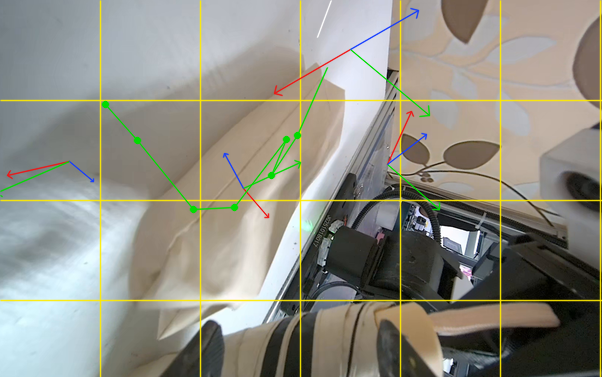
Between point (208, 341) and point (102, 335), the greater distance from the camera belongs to point (102, 335).
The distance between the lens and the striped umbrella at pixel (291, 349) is 4.7 in.
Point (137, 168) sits 4.1 in from the camera.
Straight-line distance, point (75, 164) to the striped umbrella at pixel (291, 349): 4.5 in.
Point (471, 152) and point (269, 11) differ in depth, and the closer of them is point (269, 11).
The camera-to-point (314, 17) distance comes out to 7.0 in.
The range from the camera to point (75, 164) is 3.4 in.
